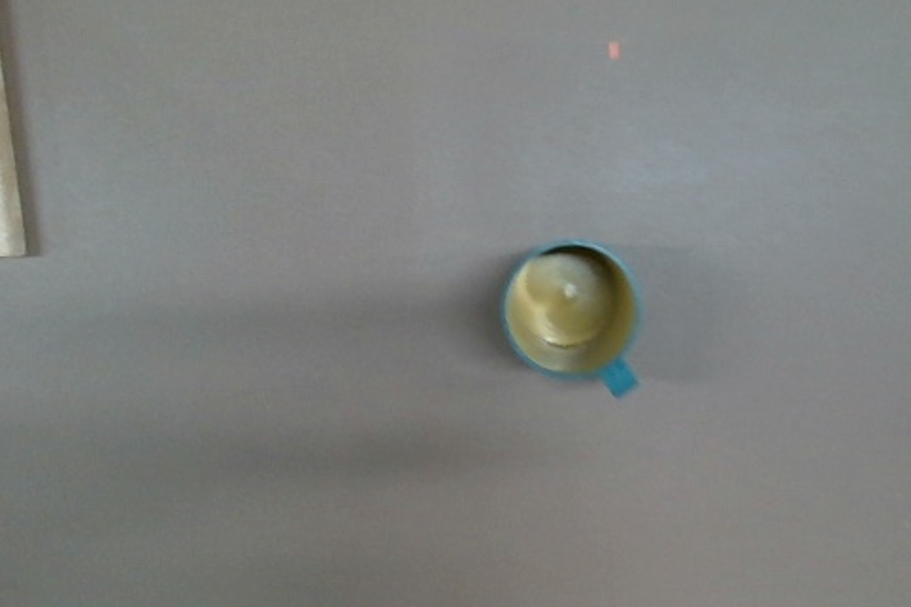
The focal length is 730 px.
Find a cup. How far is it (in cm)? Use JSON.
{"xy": [574, 308], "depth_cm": 53.0}
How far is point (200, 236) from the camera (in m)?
0.521
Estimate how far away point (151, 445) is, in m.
0.553
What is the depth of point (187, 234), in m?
0.521
